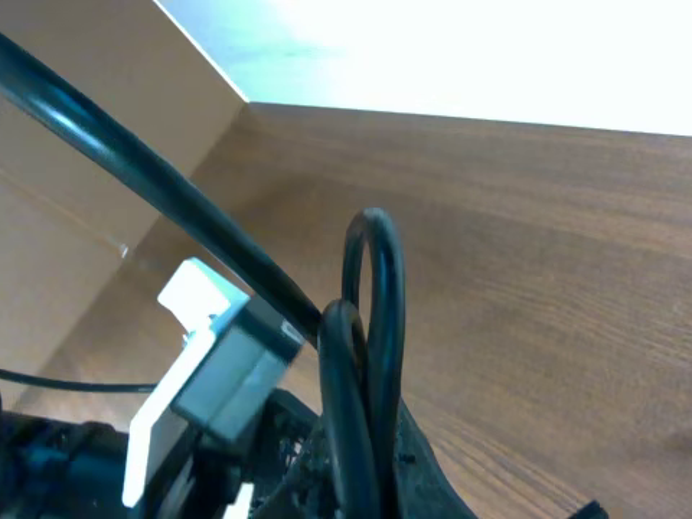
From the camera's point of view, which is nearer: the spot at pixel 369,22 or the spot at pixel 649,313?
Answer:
the spot at pixel 649,313
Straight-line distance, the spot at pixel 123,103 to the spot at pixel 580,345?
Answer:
0.87 metres
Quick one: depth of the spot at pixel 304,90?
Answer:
0.88 metres
